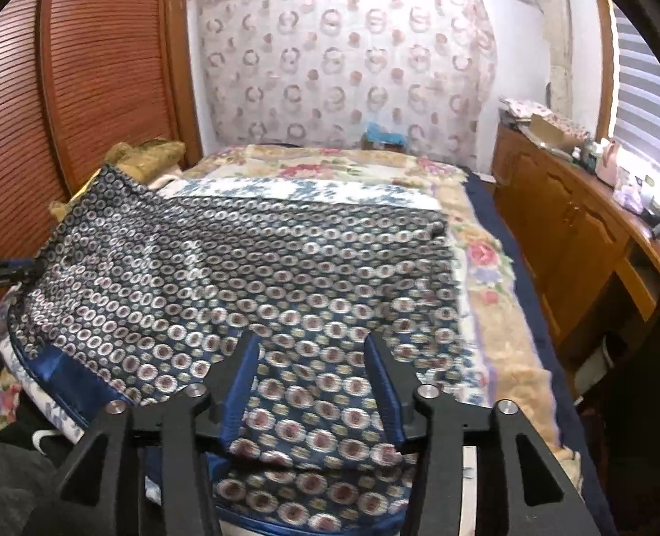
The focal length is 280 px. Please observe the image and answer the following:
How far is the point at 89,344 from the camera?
17.1cm

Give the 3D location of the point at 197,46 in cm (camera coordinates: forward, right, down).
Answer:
(150.0, -104.3, -180.9)

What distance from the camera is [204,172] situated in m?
1.112

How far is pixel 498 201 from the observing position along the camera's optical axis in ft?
5.668

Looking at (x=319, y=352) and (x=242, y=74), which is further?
(x=242, y=74)

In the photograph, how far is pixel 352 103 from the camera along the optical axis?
1.762 metres

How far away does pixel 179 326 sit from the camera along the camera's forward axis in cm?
20.3

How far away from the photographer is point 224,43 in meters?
1.496

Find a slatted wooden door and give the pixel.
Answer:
(48, 103)

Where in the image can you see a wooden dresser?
(579, 233)

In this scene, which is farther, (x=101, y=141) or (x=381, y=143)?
(x=381, y=143)

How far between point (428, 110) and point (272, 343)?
6.692 feet

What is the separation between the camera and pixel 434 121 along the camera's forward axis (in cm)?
170.1

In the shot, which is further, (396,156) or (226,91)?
(226,91)

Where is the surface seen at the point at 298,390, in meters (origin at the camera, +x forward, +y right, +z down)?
(0.168, -0.020, 0.080)

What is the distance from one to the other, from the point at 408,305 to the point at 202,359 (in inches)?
6.70

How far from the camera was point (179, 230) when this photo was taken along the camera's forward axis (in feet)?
1.058

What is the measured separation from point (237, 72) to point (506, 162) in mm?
2117

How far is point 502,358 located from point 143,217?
69.3 centimetres
